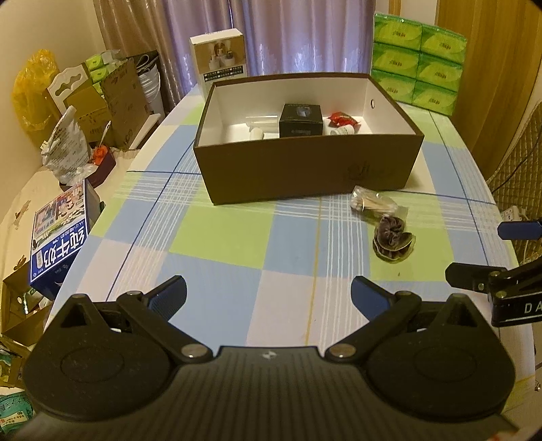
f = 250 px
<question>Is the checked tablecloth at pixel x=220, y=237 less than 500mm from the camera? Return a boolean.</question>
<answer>true</answer>
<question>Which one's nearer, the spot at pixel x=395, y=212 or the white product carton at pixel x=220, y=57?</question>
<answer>the spot at pixel x=395, y=212</answer>
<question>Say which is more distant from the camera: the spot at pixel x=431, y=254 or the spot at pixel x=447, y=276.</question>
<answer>the spot at pixel x=431, y=254</answer>
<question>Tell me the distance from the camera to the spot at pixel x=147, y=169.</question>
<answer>493mm</answer>
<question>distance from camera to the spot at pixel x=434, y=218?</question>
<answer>362mm</answer>
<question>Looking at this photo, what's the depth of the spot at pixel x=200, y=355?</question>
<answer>58mm</answer>
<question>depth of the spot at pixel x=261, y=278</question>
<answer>327mm</answer>
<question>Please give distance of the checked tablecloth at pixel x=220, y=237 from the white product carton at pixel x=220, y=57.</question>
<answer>484mm</answer>
